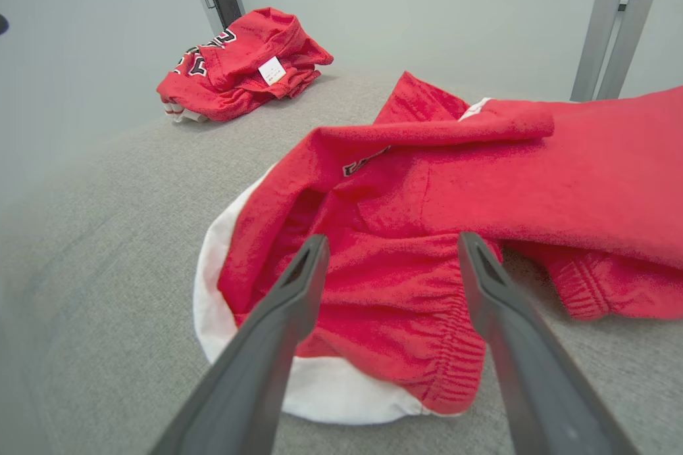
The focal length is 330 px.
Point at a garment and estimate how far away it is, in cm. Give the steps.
Location: (215, 87)
Opposite edges: (173, 116), (305, 33)
Apparent span = √((305 − 173)² + (116 − 33)²) = 156 px
Physical span ≈ 18.8 cm
Depth = focal length × physical span / apparent span = 330 × 18.8 / 156 = 39.8 cm
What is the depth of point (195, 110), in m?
0.348
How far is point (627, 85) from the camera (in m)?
0.530
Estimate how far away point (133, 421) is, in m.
0.156
